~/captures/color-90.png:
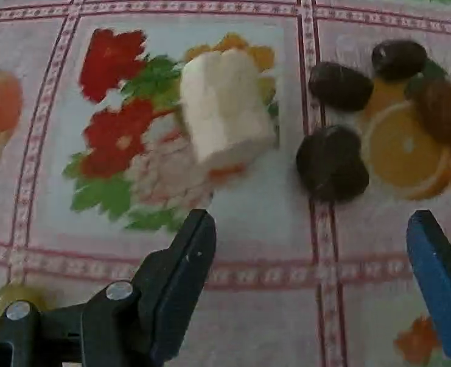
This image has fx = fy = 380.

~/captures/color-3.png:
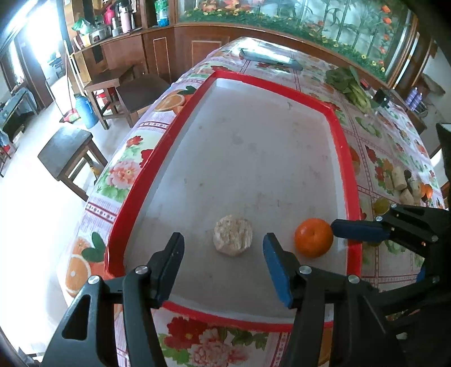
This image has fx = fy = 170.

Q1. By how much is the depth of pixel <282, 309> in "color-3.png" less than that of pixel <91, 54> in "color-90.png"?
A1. 4.5 centimeters

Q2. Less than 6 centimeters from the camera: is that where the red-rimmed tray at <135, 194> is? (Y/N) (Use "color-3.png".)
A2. N

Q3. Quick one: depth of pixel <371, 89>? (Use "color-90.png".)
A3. 13.7 centimeters

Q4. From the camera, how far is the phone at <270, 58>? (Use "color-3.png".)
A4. 33.1 centimeters

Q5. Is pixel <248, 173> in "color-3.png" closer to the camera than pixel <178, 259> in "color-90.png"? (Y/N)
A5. N

